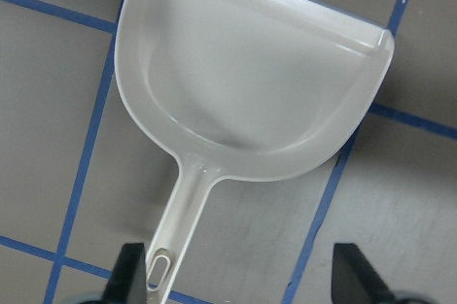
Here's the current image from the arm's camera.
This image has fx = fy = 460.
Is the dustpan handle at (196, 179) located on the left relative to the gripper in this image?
Yes
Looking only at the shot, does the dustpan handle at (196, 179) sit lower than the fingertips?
No.
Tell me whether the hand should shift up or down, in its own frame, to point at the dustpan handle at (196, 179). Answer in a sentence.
Shift down.
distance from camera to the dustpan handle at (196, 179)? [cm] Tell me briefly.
37.8 centimetres or so.
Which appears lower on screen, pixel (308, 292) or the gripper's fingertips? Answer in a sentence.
In the photo, pixel (308, 292) appears lower than the gripper's fingertips.
